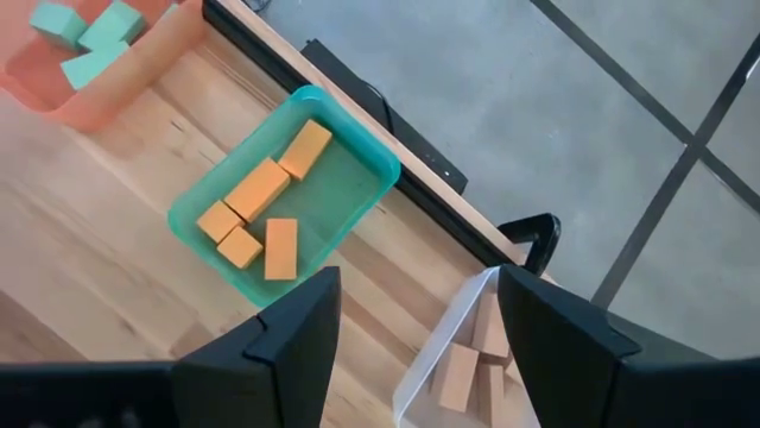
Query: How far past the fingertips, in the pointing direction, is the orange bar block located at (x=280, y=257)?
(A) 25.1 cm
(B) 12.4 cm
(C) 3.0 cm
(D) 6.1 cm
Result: (A) 25.1 cm
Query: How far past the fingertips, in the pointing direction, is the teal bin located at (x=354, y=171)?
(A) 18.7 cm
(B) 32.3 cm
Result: (B) 32.3 cm
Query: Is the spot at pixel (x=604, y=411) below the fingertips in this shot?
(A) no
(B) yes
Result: (B) yes
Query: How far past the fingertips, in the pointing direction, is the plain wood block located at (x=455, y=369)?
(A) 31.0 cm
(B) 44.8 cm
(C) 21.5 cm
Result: (C) 21.5 cm
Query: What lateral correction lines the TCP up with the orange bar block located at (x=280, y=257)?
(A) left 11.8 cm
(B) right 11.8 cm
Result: (A) left 11.8 cm
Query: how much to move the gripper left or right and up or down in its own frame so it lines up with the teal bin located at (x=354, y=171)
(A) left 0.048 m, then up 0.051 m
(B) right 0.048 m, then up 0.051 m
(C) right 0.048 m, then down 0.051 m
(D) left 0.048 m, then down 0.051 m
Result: (D) left 0.048 m, then down 0.051 m
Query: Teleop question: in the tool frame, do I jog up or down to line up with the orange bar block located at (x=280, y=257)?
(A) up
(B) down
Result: (B) down
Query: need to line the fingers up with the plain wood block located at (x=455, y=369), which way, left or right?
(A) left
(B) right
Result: (B) right
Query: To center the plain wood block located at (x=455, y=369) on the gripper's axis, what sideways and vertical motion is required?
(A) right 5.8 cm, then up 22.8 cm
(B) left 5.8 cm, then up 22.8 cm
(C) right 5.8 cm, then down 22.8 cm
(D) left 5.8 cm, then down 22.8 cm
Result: (C) right 5.8 cm, then down 22.8 cm
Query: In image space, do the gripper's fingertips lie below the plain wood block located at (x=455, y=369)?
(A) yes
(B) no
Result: (B) no
